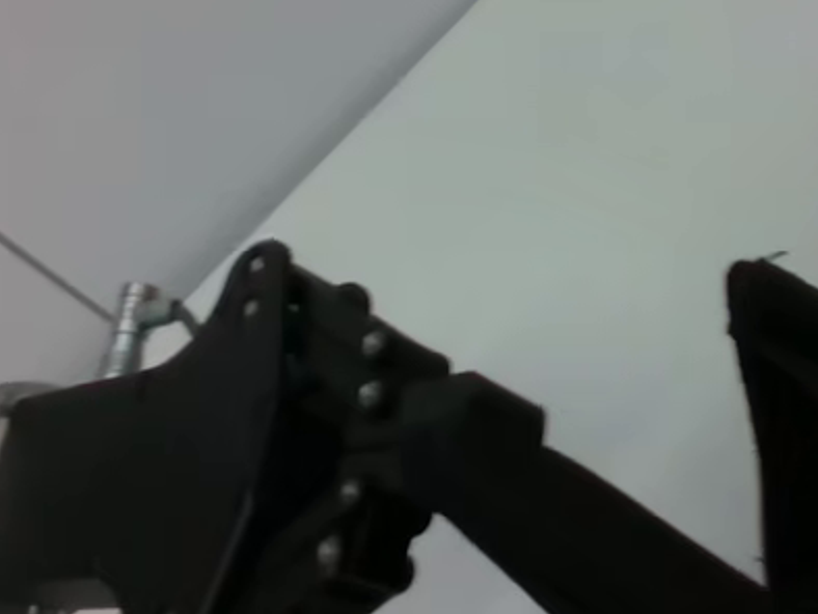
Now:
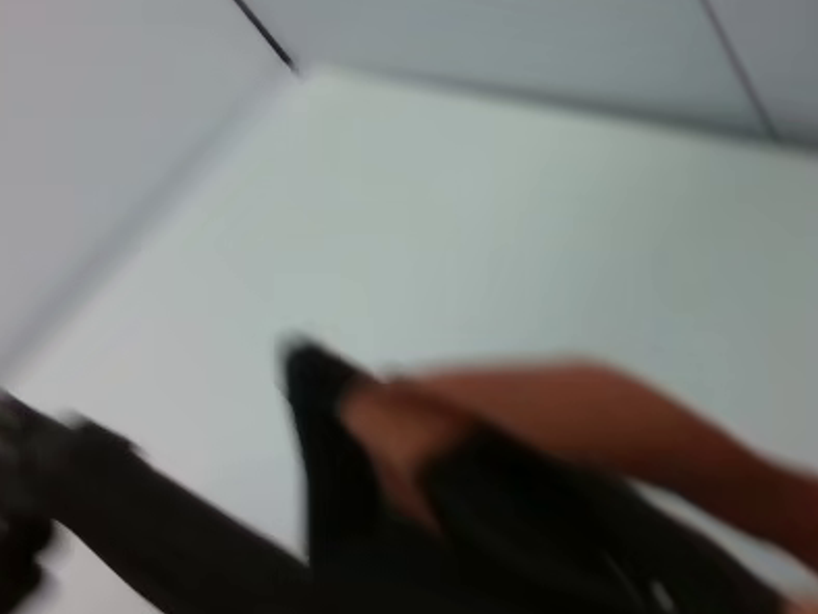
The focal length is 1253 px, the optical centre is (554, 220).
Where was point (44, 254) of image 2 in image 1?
[336, 46]
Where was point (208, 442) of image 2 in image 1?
[512, 274]
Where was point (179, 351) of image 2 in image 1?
[478, 166]
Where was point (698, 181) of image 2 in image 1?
out of view
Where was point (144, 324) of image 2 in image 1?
[439, 132]
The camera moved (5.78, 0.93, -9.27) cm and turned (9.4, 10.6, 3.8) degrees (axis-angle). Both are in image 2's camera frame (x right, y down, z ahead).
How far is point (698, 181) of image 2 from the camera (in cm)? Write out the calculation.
Same point in image 1: out of view, so can't triangulate
Estimated depth ≈ 60.2 cm
